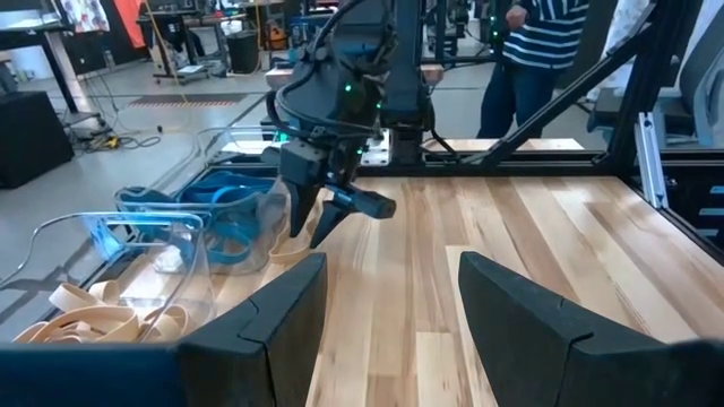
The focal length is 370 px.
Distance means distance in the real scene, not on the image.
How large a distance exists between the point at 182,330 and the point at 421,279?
252mm

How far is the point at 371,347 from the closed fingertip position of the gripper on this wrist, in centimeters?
26.4

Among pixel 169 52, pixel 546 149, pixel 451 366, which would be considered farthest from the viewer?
pixel 169 52

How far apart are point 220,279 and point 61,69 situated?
15.975 ft

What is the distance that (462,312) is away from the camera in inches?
14.99

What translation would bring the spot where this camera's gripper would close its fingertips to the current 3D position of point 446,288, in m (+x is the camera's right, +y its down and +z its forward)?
(0.082, 0.073, 0.302)

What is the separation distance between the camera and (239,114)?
4.12 meters

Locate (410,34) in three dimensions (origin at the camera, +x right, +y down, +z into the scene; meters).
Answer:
(0.068, -0.256, 0.543)

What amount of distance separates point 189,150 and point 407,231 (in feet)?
10.66

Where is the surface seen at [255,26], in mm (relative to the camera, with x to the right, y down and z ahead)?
(-1587, -2618, 5290)

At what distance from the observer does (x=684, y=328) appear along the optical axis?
1.146 ft

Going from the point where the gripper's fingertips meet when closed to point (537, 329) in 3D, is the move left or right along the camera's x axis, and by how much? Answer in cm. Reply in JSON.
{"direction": "right", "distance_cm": 2.2}

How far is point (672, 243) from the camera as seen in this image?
1.513 feet

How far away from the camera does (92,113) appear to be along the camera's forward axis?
3917mm

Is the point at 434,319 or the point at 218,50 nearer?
the point at 434,319

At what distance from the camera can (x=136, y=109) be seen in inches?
174.66

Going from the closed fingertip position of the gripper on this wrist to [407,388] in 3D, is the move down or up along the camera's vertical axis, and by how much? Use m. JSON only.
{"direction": "down", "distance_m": 0.136}

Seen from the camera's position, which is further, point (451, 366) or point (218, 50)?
point (218, 50)

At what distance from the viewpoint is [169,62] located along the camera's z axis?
5.17 meters

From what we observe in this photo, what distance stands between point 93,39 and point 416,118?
5633 mm

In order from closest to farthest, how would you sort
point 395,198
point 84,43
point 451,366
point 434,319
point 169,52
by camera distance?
point 451,366 → point 434,319 → point 395,198 → point 84,43 → point 169,52

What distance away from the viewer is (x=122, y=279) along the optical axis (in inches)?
17.46

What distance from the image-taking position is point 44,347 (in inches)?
1.36

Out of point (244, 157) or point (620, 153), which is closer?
point (620, 153)

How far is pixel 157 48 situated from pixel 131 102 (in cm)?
100.7

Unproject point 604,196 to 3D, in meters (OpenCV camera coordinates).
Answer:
(0.378, -0.017, 0.572)

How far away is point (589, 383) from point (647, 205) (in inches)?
24.67
